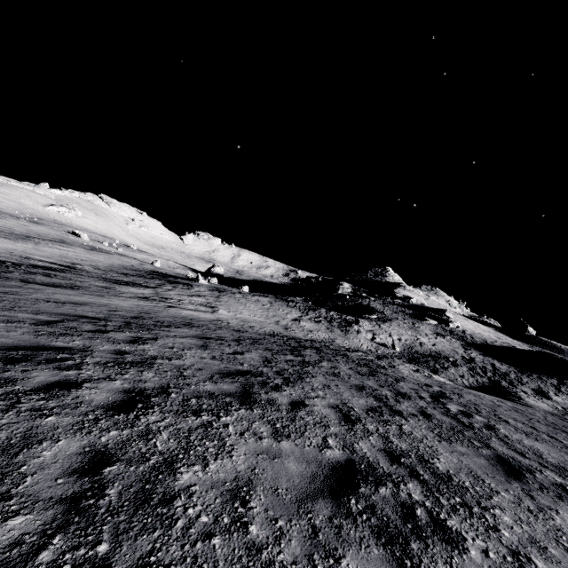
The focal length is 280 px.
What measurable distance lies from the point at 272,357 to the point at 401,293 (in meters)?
58.1

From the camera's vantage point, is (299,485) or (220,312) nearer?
(299,485)

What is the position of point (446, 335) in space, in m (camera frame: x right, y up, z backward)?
(22.22, -7.08, -38.75)

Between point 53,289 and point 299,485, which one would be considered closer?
point 299,485

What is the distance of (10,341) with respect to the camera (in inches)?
213

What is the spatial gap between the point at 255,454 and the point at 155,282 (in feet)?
87.1

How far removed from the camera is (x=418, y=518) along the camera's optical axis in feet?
10.3

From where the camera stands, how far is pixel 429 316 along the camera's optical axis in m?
49.5

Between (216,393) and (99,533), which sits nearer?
(99,533)

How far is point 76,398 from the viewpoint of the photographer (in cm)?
389

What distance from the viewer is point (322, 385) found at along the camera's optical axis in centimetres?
811

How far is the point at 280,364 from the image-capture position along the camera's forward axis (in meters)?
9.53

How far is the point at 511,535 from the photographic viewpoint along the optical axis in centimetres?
327

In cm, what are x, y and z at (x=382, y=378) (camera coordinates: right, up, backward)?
(406, -387, -1164)

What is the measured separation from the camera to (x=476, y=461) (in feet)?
17.4

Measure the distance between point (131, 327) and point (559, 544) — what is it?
34.0 ft

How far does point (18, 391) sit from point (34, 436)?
119 centimetres

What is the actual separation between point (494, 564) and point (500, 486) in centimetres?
228

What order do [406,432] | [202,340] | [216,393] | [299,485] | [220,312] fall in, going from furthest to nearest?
[220,312], [202,340], [406,432], [216,393], [299,485]

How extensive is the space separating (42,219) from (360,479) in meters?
85.7

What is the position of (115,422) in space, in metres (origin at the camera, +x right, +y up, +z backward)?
(-2.08, -1.72, -3.52)

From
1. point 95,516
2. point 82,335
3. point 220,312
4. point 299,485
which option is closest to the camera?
point 95,516

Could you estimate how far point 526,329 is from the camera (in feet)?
212
